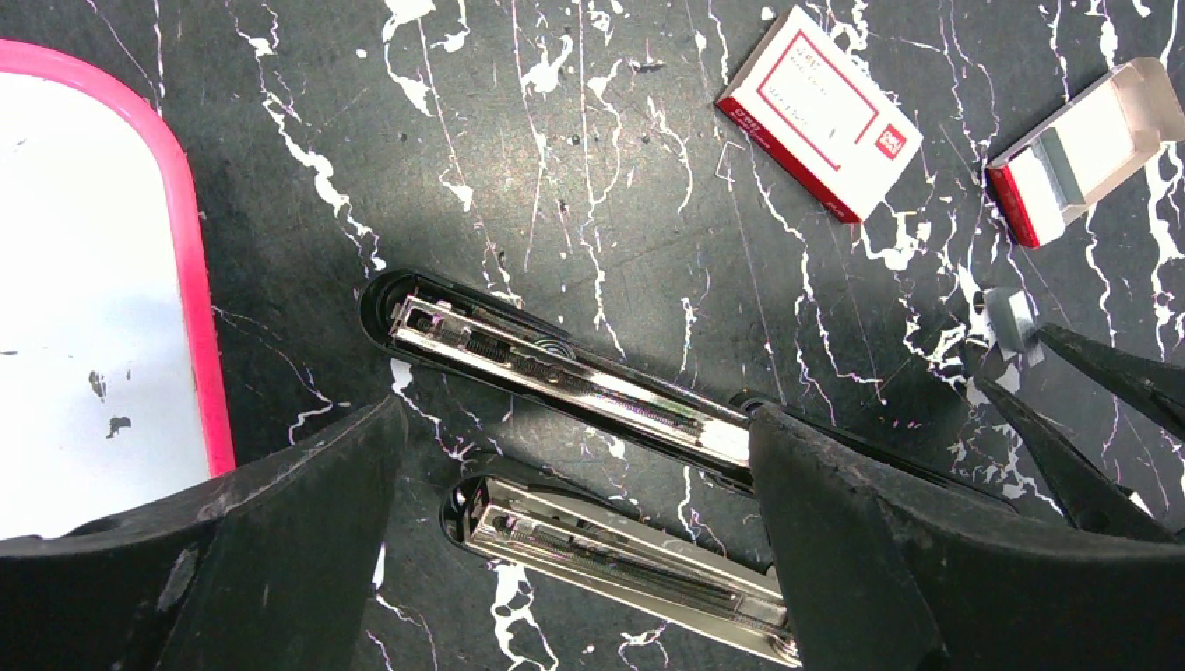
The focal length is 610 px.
Input: will need to grip the closed box, how wide is it
(in mm) Return JSON.
Output: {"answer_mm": 42}
Input: From end to end, how long is the closed box? (in mm) Return JSON.
Output: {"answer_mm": 70}
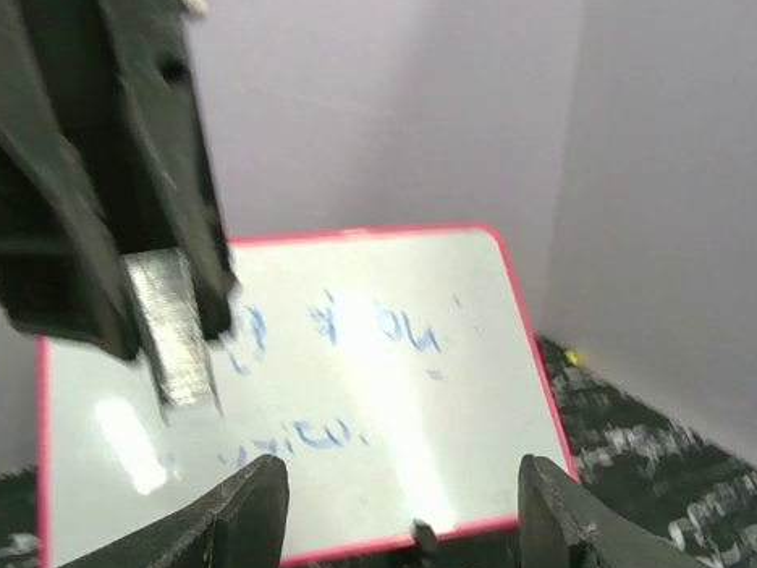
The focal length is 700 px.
Input: will need to grip the strip, how wide is it
(in mm) Return JSON.
Output: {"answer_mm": 13}
Input: From end to end, how long is the strip? (in mm) Return JSON.
Output: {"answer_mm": 37}
